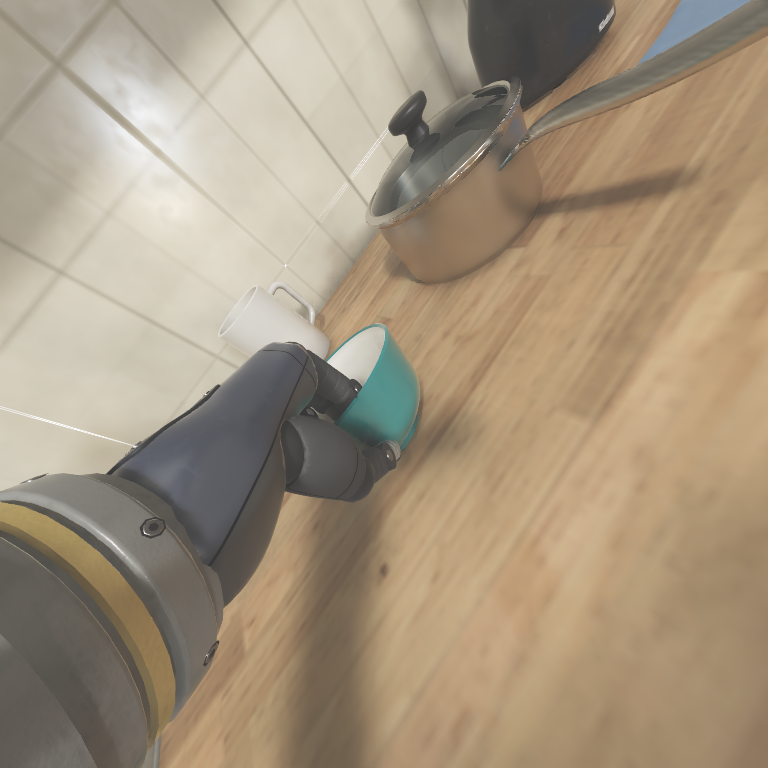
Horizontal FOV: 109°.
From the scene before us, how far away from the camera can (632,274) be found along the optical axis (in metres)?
0.190

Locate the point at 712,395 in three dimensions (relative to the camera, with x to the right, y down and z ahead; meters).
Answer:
(0.163, 0.006, 0.136)

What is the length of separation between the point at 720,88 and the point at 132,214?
2.071ft

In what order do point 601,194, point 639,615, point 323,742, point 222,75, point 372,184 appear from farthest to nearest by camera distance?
point 372,184, point 222,75, point 601,194, point 323,742, point 639,615

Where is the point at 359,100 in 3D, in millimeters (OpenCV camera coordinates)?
(-42, -489, 471)

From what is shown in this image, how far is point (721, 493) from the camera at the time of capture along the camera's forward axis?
0.119 m

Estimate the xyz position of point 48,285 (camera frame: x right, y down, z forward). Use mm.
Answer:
(-435, -128, 354)

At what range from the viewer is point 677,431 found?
13.7cm

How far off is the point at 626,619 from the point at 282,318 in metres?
0.408

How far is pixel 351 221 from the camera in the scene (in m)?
0.528

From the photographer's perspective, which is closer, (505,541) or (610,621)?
(610,621)

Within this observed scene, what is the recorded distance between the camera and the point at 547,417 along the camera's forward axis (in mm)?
179

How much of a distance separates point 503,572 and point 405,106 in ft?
1.228

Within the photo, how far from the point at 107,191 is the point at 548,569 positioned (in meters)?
0.603

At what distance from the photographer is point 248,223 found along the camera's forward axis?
44.4cm

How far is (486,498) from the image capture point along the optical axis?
179 millimetres

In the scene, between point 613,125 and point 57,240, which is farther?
point 57,240

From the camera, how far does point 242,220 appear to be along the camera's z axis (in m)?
0.439

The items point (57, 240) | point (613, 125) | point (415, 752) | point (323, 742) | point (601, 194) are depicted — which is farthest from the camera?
point (57, 240)

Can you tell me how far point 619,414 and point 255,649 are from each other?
337 mm

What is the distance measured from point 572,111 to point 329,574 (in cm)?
38.2

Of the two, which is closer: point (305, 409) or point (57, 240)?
point (305, 409)

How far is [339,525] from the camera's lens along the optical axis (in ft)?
0.809
